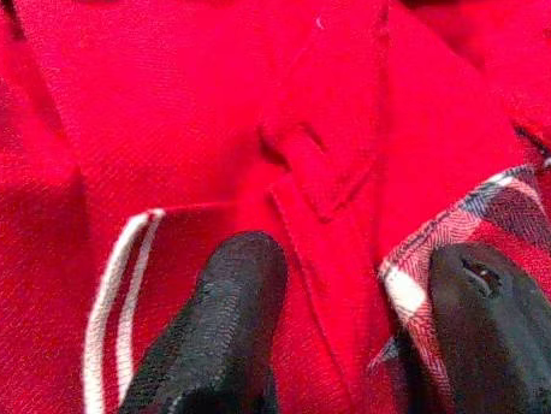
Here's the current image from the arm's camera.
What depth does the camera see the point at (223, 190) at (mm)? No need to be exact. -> 112
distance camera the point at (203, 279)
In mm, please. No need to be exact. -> 88
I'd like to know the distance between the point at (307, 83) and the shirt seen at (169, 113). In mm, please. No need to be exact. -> 33
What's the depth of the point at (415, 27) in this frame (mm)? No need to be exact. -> 126
